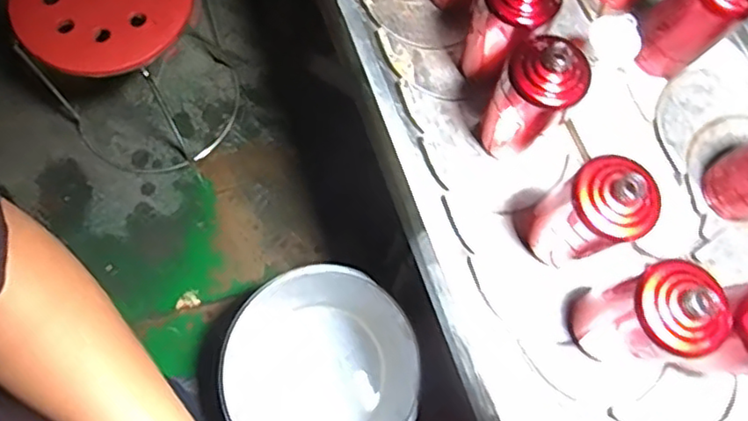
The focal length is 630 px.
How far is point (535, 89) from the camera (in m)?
0.654
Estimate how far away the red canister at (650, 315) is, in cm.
59.2
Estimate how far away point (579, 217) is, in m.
0.595
